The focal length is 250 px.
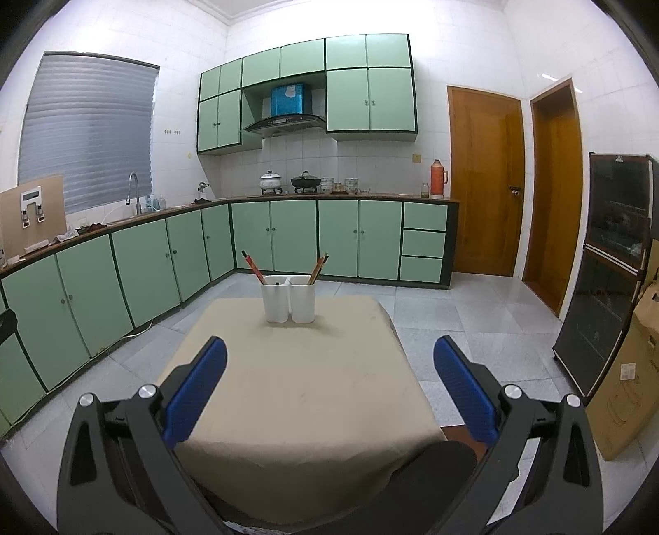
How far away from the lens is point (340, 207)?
6.916 ft

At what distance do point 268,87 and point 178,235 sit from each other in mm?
1765

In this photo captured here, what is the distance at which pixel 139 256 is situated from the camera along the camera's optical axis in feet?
4.539

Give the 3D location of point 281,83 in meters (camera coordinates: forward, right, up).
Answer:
(2.014, -0.492, 1.886)

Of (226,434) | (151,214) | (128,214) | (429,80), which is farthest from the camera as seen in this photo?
(429,80)

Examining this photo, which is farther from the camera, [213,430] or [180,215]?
[180,215]

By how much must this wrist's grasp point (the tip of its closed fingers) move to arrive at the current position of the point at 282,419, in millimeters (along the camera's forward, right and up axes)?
(262, -87, -231)

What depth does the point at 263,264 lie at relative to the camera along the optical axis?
2.499 meters

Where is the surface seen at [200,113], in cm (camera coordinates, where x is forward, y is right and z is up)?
(221.7, -149.7, 179.7)

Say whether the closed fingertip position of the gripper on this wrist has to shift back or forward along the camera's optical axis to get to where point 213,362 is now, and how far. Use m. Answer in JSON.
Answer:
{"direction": "back", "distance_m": 0.027}

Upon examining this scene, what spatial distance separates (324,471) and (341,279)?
2.027 meters

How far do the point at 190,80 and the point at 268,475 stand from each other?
3364mm

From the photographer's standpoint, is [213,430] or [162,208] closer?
[213,430]

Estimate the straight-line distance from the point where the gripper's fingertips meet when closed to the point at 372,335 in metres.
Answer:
0.550

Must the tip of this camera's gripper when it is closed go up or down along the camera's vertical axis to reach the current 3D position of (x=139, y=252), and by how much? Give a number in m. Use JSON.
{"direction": "up", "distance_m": 0.155}

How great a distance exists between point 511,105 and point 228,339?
312.9 centimetres

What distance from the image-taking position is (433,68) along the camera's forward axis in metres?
1.847

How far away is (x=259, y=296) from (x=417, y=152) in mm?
2047

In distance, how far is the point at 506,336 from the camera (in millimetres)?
1354

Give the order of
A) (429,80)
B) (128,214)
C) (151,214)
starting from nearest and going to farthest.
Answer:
(151,214), (128,214), (429,80)

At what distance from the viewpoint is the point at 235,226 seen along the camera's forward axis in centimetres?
244.2

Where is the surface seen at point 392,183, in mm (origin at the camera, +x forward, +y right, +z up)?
(2419, 630, 882)

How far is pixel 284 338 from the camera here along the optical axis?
63.9cm

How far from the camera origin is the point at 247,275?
2516mm

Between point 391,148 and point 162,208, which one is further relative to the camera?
point 391,148

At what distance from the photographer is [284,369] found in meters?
0.523

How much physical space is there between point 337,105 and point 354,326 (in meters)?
1.998
